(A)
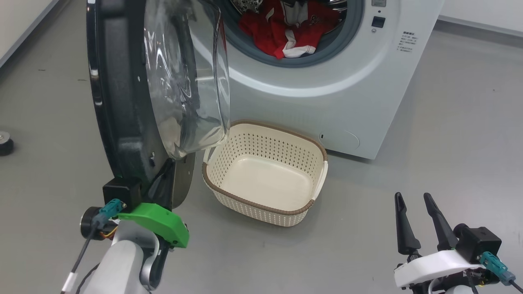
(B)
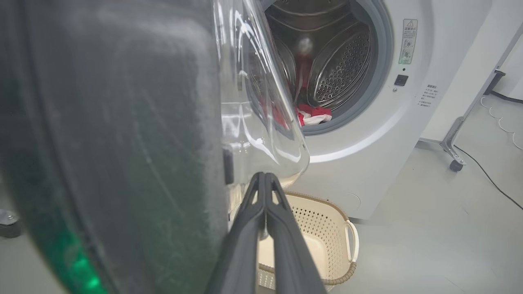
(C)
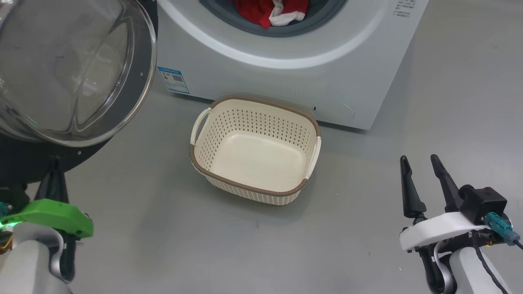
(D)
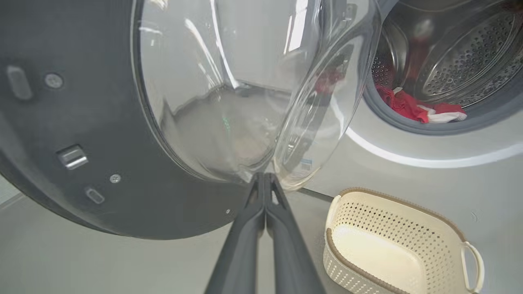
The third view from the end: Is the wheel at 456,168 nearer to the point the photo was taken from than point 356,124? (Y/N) N
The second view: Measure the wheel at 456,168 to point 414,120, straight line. 820 millimeters
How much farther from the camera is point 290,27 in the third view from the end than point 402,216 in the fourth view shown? 116 millimeters
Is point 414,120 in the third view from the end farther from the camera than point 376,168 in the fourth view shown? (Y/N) N
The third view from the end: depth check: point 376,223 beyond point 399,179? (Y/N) N
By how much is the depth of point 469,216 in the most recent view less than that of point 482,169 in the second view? 517 millimeters
